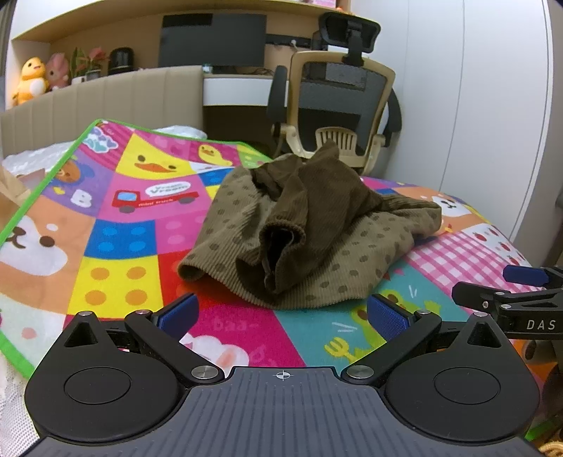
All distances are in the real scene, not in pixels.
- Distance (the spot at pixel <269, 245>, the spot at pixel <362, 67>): 0.984 m
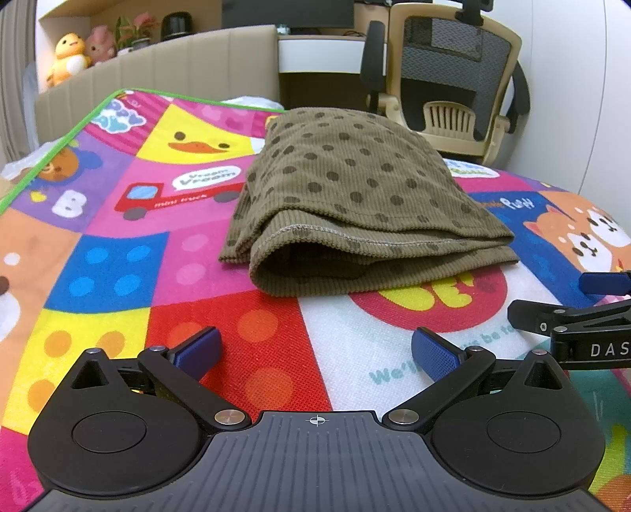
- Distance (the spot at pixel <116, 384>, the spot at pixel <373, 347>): 0.123 m
